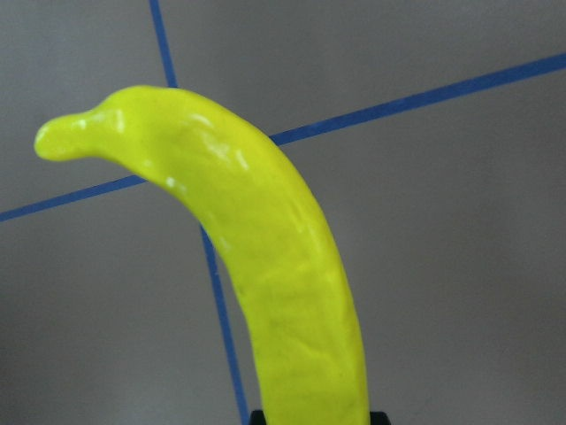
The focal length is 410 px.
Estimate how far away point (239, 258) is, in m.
0.124
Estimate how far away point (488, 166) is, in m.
0.287
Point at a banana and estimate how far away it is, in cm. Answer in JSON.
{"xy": [172, 136], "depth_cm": 12.2}
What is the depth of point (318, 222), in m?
0.125
